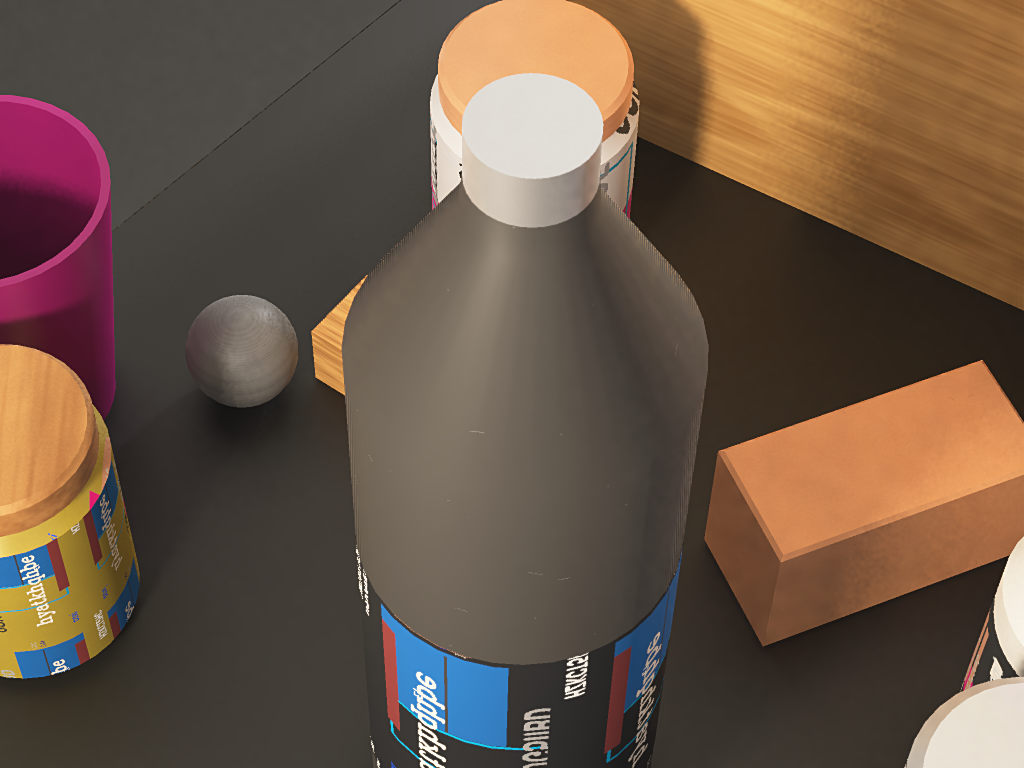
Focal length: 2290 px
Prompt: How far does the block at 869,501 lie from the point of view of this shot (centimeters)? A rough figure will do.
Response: 73 cm

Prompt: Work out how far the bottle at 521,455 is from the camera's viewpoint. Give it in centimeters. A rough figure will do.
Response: 52 cm

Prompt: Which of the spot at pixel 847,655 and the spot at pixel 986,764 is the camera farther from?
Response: the spot at pixel 847,655

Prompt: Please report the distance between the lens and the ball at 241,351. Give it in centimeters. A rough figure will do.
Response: 79 cm

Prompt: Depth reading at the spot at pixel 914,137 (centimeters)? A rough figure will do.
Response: 82 cm

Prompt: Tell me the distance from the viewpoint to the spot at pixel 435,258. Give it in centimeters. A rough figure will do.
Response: 51 cm

